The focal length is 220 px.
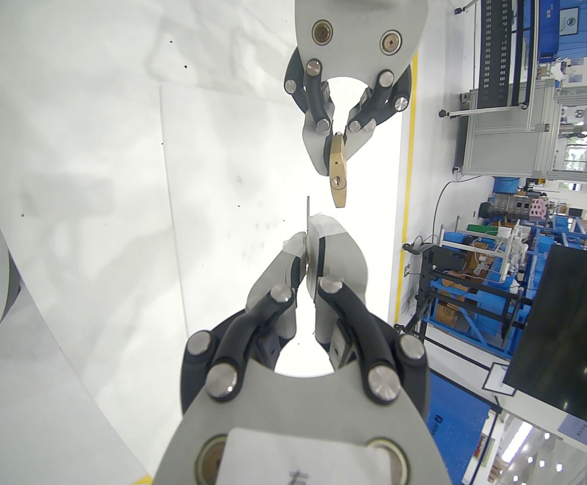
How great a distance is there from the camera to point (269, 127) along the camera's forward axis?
274mm

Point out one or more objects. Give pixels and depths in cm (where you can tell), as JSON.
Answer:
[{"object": "keyhole", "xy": [337, 183], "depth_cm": 16.7}, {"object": "key", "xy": [308, 216]}]

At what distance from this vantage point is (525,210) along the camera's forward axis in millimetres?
4345

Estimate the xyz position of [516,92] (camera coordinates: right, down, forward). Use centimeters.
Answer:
(196.7, -126.0, 180.2)

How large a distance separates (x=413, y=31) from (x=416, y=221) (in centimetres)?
257.6

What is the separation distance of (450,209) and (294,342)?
3509 millimetres

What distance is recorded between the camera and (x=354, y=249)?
103 mm

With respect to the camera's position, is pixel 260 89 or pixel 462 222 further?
pixel 462 222

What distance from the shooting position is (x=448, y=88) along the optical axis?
2301 mm

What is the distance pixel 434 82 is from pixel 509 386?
3179mm

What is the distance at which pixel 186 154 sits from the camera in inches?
8.75

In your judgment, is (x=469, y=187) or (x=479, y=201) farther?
(x=479, y=201)

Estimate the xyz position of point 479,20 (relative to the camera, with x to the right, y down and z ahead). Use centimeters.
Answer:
(241.9, -283.3, 259.9)

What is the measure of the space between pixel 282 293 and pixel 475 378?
3728 mm

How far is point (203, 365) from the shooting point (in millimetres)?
64

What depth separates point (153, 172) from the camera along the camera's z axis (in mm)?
209

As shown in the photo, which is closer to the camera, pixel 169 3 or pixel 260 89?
pixel 169 3

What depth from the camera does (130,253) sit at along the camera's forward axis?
211 millimetres
